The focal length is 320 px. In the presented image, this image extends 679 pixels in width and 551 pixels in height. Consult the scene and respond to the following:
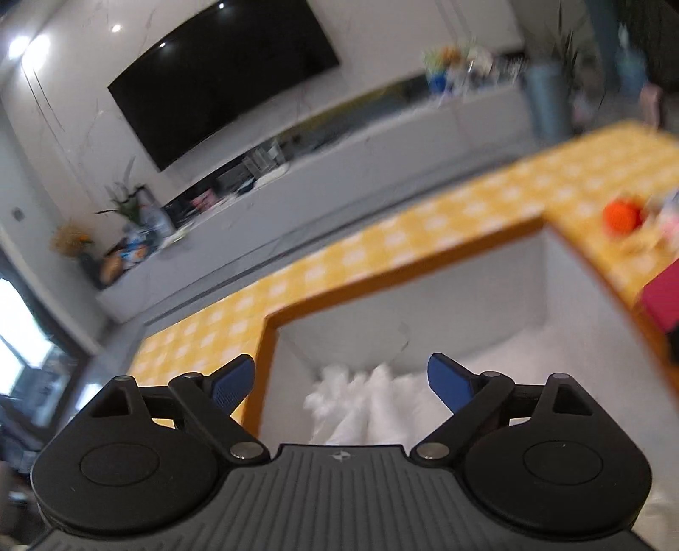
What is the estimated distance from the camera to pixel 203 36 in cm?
112.6

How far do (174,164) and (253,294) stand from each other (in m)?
1.567

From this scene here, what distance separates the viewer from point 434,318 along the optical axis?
0.257 m

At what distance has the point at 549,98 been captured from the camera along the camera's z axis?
109.8cm

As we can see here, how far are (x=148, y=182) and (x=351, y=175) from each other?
49.74 inches

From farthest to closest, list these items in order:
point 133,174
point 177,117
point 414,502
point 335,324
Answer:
point 133,174 > point 177,117 > point 335,324 > point 414,502

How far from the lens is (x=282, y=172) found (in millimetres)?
1539

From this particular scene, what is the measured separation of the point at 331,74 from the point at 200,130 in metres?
0.759

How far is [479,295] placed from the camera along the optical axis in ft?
0.790

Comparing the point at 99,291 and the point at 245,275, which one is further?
the point at 99,291

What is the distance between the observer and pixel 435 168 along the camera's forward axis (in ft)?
4.994

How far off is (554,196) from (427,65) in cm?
149.4

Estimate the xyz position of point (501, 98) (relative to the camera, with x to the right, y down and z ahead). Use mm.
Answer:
(843, -975, 1290)

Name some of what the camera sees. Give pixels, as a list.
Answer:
- crumpled white cloth (361, 403)

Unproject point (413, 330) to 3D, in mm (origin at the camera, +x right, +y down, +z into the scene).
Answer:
(62, 39, 265)

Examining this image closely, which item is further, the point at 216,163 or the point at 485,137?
the point at 216,163

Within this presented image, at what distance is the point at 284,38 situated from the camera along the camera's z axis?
47.31 inches

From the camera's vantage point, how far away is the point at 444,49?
4.350ft
